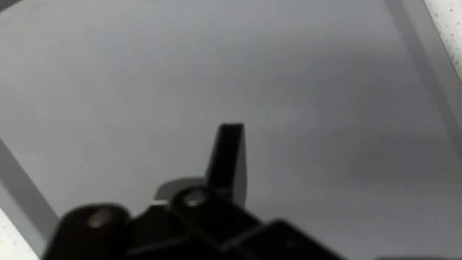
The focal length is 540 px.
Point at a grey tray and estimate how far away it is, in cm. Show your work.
Position in the image: (216, 7)
Endpoints: (9, 215), (432, 22)
Apparent size = √((432 − 9)² + (215 − 22)²) = 465 px
Real size ≈ 30.2 cm
Depth = focal length × real size ÷ apparent size = 540 × 30.2 ÷ 465 = 35.1 cm
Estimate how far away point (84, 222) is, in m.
0.104
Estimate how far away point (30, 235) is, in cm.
36.5
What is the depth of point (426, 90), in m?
0.357
